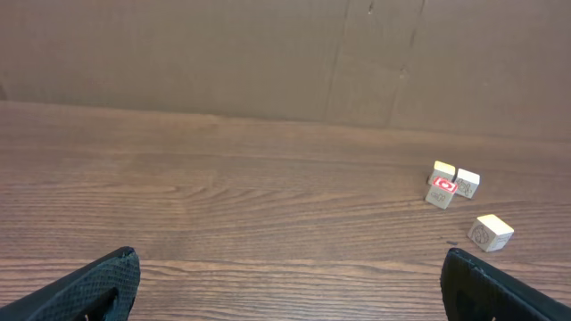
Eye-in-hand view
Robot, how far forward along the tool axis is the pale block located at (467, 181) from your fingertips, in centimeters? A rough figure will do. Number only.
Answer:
31
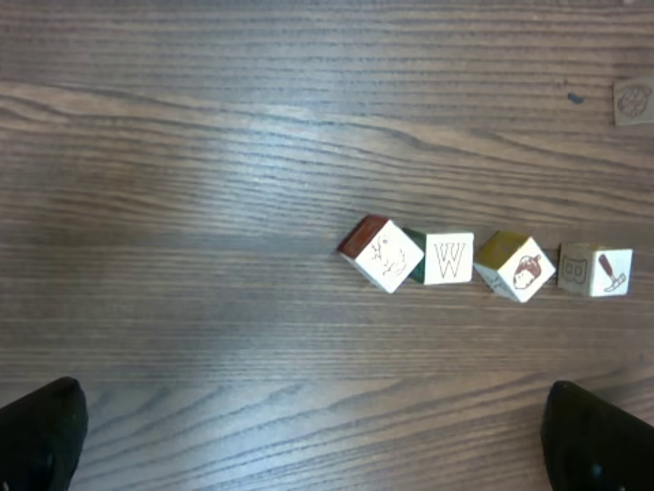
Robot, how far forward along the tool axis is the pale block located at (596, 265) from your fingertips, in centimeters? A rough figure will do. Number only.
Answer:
17
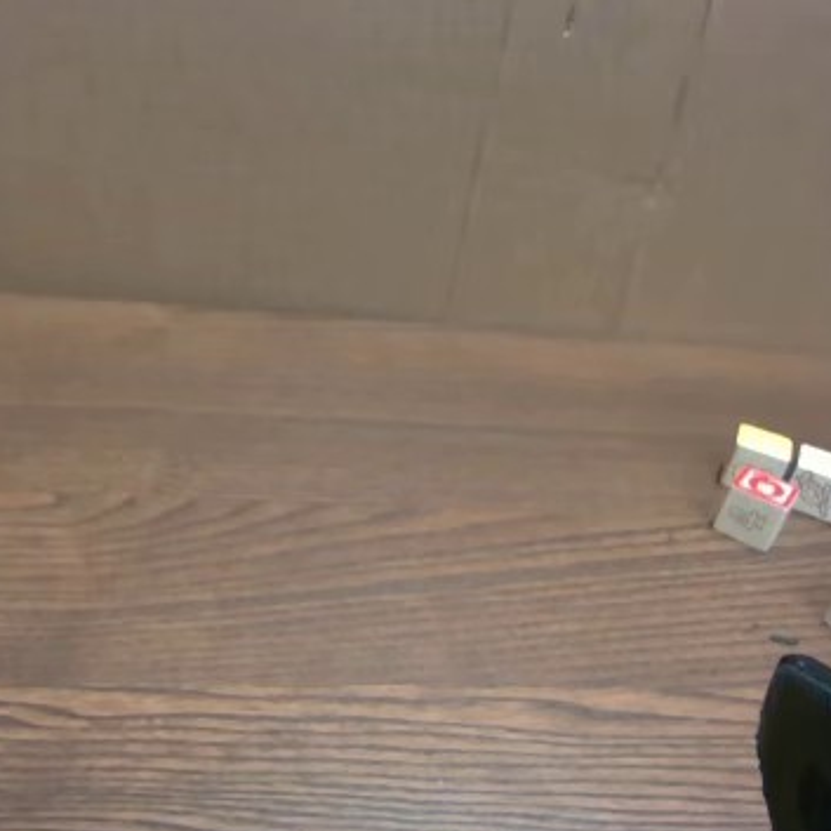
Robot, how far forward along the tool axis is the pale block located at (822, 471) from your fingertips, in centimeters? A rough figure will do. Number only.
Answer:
31
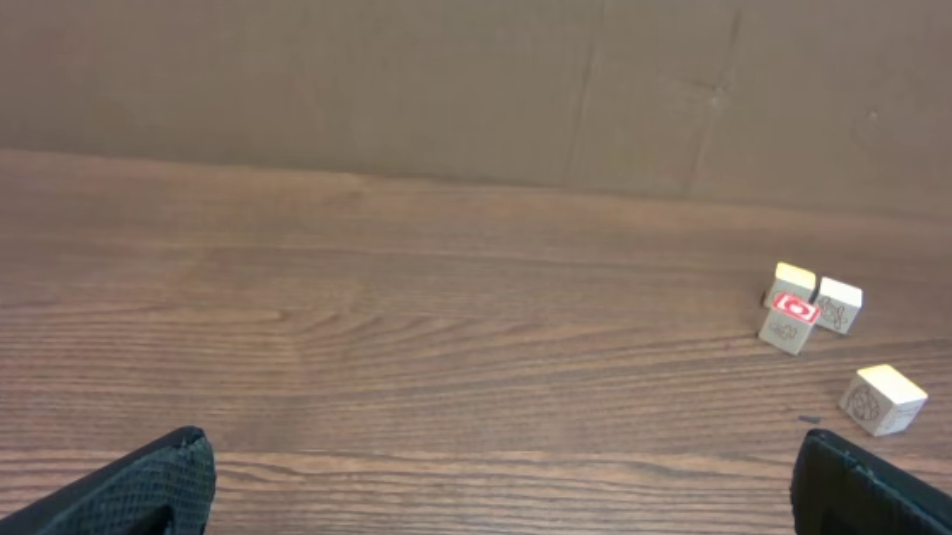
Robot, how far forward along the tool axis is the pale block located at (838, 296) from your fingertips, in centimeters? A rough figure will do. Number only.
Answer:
31
